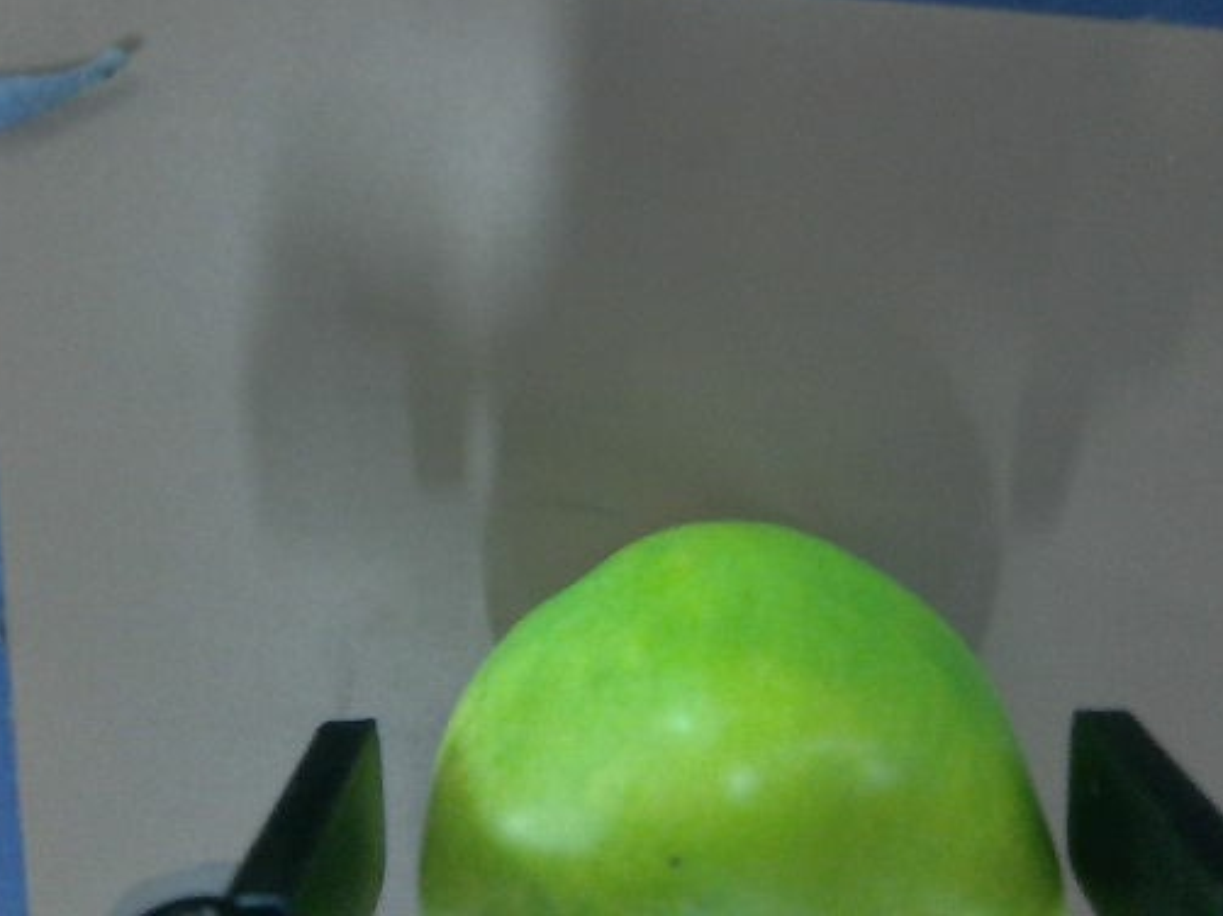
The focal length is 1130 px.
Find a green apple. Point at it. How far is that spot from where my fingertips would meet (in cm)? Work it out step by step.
Where the fingertips would meet: at (717, 741), depth ≈ 16.0 cm
Green apple: at (741, 722), depth ≈ 14.4 cm
Ahead = object depth - fingertip depth = 14.4 - 16.0 = -1.6 cm
Right of the fingertips ≈ 0.2 cm
Down from the fingertips ≈ -0.8 cm
Distance = √(ahead² + right² + down²) = √((-1.6)² + 0.2² + (-0.8)²) = 1.8 cm
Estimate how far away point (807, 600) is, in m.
0.156
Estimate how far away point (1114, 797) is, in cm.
13.1
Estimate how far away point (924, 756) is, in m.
0.146
